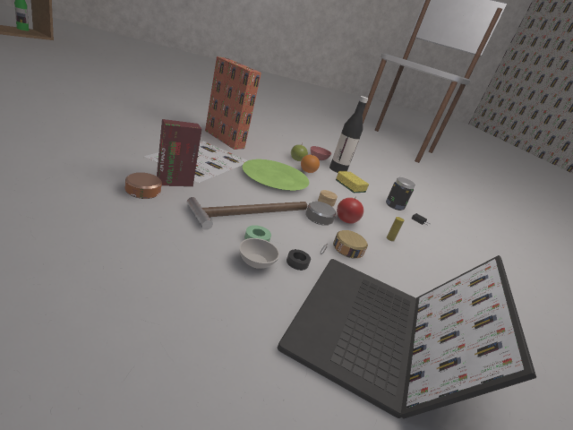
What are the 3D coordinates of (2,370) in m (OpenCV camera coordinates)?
(-0.356, 0.195, 0.437)

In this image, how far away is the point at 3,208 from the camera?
0.698 meters

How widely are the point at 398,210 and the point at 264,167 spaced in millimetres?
501

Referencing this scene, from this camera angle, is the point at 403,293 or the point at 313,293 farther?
the point at 403,293

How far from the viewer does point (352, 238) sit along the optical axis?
89.7 centimetres

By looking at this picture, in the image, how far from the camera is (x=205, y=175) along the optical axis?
3.519 feet

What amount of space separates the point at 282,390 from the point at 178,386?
5.85 inches

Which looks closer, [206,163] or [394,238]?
[394,238]

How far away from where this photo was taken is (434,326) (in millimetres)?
642

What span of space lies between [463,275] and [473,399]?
0.232 m

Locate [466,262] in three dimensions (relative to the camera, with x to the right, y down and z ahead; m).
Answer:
(0.532, 0.141, 1.029)

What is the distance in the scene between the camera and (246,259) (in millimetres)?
717

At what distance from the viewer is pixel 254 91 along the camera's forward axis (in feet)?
4.126

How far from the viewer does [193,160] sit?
3.098 ft

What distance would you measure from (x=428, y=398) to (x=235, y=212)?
1.913 feet

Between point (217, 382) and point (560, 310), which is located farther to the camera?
point (560, 310)

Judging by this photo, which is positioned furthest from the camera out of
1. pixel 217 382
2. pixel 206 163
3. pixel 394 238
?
pixel 206 163

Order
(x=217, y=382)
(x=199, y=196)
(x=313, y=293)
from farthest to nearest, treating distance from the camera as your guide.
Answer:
(x=199, y=196) > (x=313, y=293) > (x=217, y=382)

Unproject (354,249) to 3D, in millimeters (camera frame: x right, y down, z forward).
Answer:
(170, 85, 864)

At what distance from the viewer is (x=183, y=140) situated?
90.2 centimetres

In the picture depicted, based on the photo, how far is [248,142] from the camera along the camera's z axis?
1.444 meters

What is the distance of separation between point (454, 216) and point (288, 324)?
0.975 meters

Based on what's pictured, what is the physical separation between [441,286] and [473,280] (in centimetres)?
8.1
